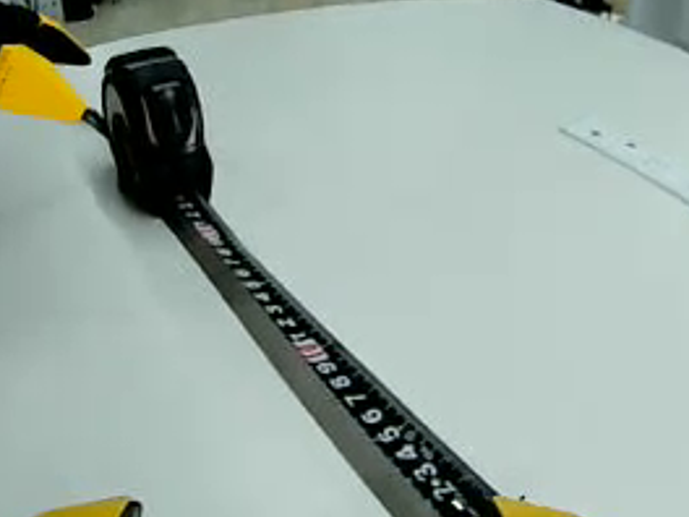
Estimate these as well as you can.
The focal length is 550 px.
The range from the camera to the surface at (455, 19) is 72.7 centimetres.
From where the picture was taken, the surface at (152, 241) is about 28.4 centimetres away.
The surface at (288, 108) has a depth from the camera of 42.4 centimetres.
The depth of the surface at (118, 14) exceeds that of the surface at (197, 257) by 297.0 centimetres.
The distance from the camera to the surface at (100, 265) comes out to 26.5 centimetres.
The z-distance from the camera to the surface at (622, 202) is 35.1 centimetres.
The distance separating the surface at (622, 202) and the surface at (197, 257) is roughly 28.2 centimetres.
